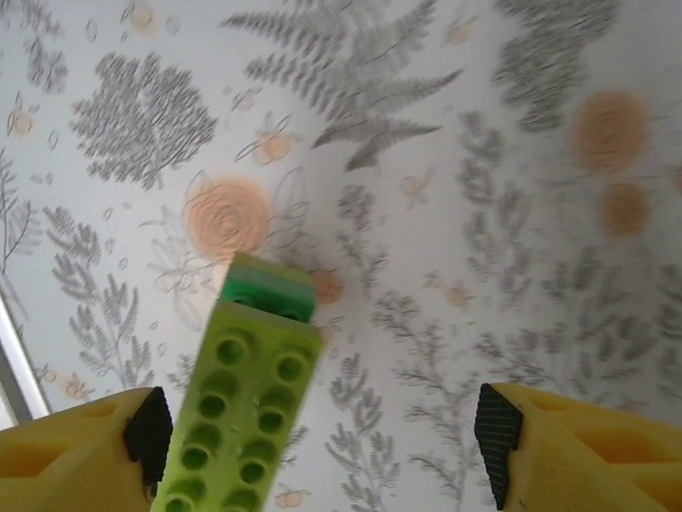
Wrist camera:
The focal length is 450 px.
How far apart sideways are the gripper tips and the lime-green lego brick near column 259, row 356, and in what direction? In cm, please. Reply in plain English.
=> Looks like 1.7 centimeters to the left.
Tool tip moves 5.7 centimeters along its heading. Still short of the lime-green lego brick near column 259, row 356 afterwards?
=> No
